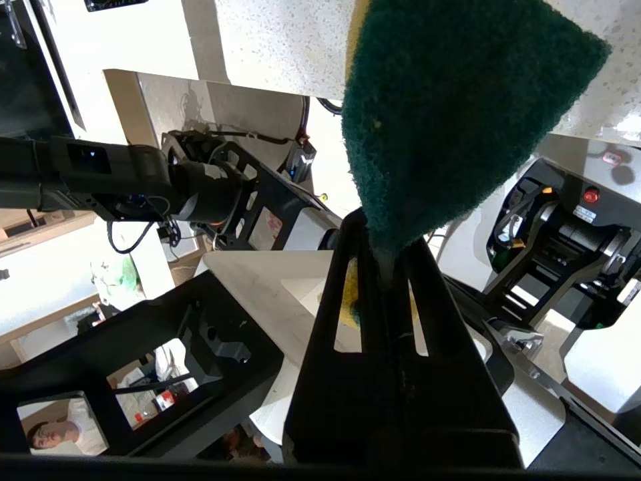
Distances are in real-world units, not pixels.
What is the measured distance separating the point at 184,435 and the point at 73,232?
10.853ft

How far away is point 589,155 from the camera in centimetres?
79.5

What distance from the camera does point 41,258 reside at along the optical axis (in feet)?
9.680

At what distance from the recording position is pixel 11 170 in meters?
0.428

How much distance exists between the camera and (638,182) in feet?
2.436

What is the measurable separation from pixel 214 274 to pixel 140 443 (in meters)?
0.115

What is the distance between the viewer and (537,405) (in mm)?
355

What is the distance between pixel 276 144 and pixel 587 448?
1.861 metres

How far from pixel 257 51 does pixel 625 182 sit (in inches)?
27.68

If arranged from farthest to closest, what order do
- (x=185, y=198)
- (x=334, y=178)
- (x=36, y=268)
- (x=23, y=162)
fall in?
1. (x=36, y=268)
2. (x=334, y=178)
3. (x=185, y=198)
4. (x=23, y=162)

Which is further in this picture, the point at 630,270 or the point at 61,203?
the point at 630,270

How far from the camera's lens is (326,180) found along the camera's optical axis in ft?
6.172

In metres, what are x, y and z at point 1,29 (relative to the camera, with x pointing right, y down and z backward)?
(-0.751, -0.496, -1.033)

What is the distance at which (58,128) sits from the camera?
49.48 inches

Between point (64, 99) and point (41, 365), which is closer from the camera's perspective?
point (41, 365)

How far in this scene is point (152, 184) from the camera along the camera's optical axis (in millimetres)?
521

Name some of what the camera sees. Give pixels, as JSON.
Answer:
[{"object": "sponge", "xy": [457, 113]}]

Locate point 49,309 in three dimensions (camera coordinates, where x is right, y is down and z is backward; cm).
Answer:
(-182.2, 46.5, -294.6)
